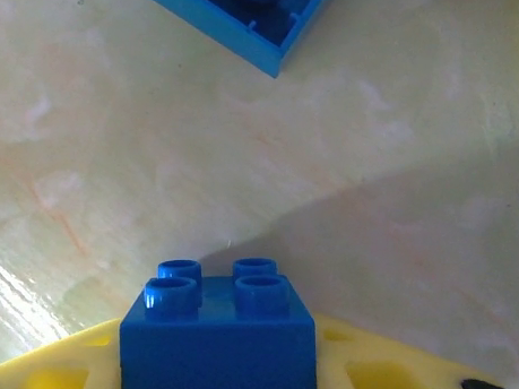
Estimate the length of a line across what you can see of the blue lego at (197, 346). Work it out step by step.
Physical size ≈ 3.1 cm
Endpoints: (120, 346), (316, 346)
Apparent size = 316 - 120 = 196 px
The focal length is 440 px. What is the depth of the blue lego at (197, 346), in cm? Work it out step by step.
Distance from the camera = focal length · physical size / apparent size = 440 · 3.1 / 196 = 7.0 cm
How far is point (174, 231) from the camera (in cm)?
10.4
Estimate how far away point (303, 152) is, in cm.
10.1
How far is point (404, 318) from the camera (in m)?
0.10
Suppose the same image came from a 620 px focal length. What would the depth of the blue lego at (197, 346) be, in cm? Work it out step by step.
Distance from the camera = focal length · physical size / apparent size = 620 · 3.1 / 196 = 9.8 cm
